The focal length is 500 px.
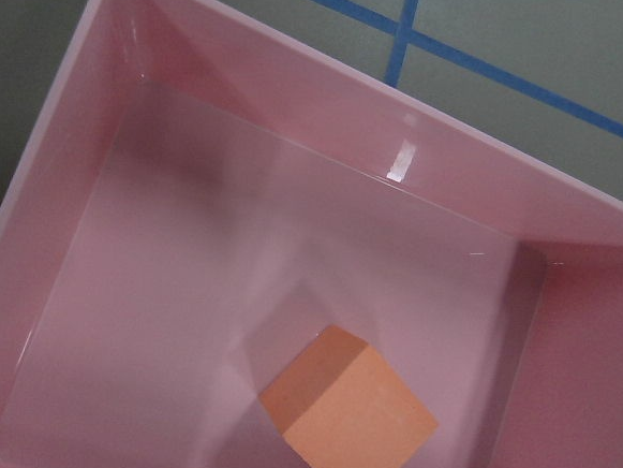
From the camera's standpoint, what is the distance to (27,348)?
26.3cm

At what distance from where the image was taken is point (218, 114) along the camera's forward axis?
293 mm

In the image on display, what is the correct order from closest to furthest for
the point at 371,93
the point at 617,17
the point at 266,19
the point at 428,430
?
1. the point at 371,93
2. the point at 428,430
3. the point at 266,19
4. the point at 617,17

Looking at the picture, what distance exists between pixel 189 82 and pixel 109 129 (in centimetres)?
4.9

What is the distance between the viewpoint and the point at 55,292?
269mm

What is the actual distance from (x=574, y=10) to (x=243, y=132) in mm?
274

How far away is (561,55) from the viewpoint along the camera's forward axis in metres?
0.373

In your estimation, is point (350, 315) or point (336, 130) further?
point (350, 315)

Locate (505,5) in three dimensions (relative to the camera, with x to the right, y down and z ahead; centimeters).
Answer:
(14.0, -16.4, 35.9)

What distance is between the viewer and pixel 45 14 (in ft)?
0.897

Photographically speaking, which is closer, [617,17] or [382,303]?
[382,303]

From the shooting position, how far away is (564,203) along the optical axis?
267 millimetres

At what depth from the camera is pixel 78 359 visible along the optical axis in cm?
27.1

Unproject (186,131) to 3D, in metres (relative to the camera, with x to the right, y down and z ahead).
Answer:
(-0.072, -0.059, 0.288)

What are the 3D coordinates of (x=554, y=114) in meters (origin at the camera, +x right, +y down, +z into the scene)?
(0.181, -0.089, 0.371)

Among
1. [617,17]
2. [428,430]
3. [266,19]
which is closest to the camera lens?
[428,430]

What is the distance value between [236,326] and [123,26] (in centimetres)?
17.0

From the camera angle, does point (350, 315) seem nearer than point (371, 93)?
No

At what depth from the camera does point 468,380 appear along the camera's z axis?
0.341 metres

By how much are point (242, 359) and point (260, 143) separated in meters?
0.130

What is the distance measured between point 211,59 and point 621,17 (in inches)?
13.37

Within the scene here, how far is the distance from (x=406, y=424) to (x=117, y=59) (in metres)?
0.230

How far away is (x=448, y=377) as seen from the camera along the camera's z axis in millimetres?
336
